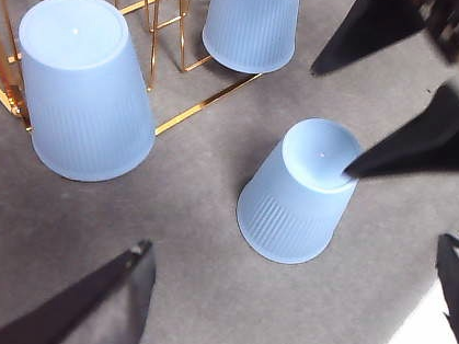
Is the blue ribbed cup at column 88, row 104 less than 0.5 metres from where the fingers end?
Yes.
